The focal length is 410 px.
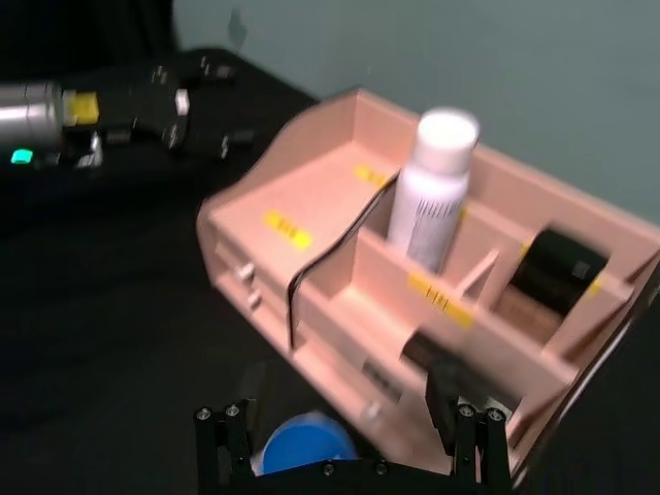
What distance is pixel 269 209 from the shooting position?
33.7 cm

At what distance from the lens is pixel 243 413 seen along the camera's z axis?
0.452 feet

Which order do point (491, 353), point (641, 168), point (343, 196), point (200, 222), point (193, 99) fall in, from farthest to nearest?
point (193, 99), point (641, 168), point (343, 196), point (200, 222), point (491, 353)

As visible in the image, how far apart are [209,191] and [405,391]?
1.140ft

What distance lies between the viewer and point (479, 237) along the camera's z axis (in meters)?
0.289

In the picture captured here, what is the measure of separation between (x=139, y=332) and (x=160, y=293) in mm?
43

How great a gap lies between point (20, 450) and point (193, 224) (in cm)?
24.3

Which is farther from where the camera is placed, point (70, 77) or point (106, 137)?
point (70, 77)

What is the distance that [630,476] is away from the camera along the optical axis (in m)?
0.279

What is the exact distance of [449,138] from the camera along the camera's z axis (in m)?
0.224

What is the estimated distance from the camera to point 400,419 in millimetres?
258

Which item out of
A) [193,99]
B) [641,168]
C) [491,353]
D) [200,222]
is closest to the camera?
[491,353]

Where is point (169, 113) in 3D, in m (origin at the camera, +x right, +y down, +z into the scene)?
(-0.133, -0.113, 0.341)

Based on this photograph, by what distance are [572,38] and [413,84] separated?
195mm

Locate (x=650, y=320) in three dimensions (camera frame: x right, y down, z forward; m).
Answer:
(0.300, 0.067, 0.373)

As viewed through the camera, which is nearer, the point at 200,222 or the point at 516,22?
the point at 200,222

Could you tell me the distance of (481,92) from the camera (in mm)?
465

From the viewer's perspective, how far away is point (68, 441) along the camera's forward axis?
0.280 metres

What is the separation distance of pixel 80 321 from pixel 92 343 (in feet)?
0.097

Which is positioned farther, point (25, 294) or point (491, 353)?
point (25, 294)

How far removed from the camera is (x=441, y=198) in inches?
9.52

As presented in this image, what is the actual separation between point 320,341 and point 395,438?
0.277 ft

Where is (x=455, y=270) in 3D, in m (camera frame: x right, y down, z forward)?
(0.101, 0.018, 0.320)
